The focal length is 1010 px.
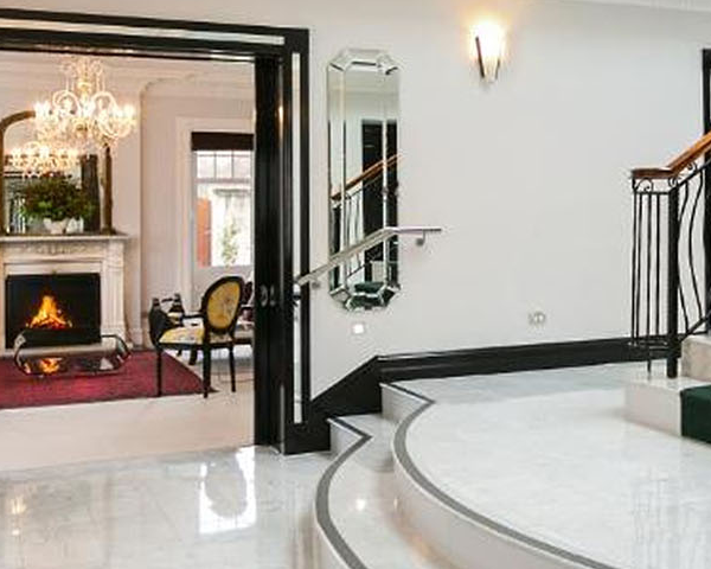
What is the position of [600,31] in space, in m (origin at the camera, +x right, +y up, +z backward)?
(1.72, 1.77, -6.84)

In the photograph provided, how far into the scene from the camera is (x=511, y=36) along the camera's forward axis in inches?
261

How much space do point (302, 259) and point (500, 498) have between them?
279 cm

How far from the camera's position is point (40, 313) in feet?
39.3

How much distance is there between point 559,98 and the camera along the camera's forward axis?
6766 millimetres

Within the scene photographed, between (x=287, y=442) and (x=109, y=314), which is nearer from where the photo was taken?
(x=287, y=442)

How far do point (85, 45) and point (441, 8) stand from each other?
2193 millimetres

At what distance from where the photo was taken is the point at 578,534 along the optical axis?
3349mm

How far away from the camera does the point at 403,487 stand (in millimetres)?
4372

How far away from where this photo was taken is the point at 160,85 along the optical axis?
484 inches

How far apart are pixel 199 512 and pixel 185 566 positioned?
0.76 metres

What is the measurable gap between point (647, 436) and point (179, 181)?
28.9ft

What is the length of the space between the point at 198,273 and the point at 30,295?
1.93 m

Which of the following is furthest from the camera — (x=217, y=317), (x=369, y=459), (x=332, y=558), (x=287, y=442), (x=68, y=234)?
(x=68, y=234)

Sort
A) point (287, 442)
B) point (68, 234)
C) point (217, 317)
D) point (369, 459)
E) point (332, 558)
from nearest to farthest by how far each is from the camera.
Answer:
point (332, 558)
point (369, 459)
point (287, 442)
point (217, 317)
point (68, 234)

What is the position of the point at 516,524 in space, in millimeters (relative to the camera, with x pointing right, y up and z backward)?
(556, -818, -3487)

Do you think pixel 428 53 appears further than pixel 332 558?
Yes

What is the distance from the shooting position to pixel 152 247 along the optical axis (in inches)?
497

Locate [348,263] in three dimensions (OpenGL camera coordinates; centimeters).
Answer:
(-3, 14, -635)

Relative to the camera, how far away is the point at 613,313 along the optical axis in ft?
22.9

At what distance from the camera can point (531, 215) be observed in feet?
22.2

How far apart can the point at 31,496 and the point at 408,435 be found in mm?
2137

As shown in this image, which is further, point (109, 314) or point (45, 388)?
point (109, 314)
